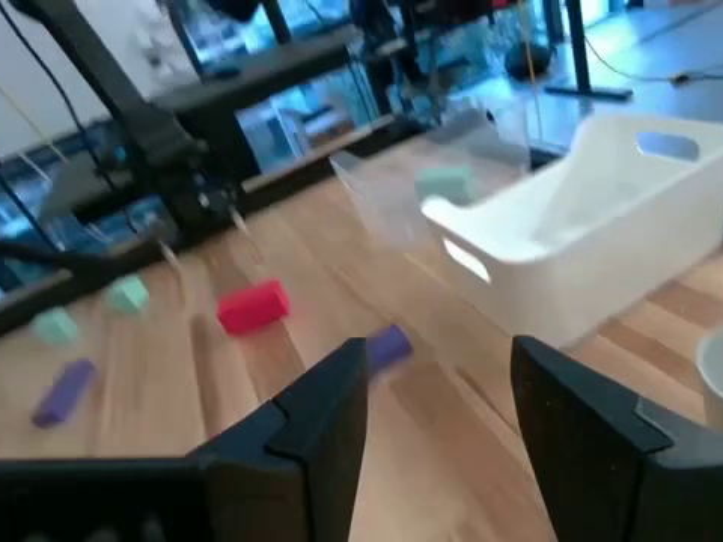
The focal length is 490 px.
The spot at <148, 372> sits 0.5 m from the camera.
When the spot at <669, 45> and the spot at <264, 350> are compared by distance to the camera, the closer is the spot at <264, 350>.
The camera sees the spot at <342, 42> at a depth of 1.1 m.
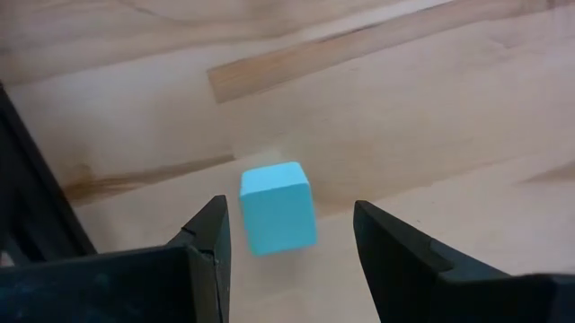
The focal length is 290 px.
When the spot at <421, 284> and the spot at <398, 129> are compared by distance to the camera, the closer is the spot at <421, 284>.
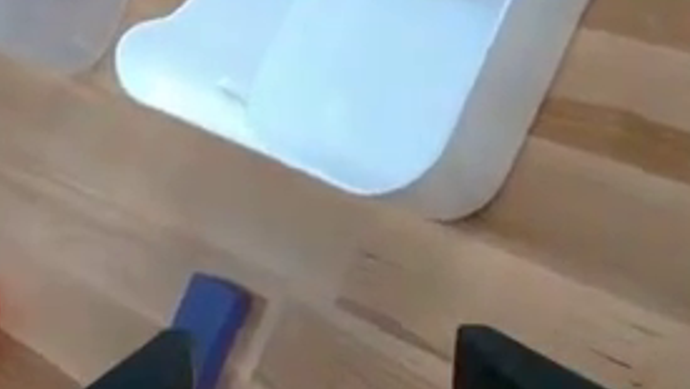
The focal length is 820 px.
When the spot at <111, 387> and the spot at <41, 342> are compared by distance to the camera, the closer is the spot at <111, 387>.
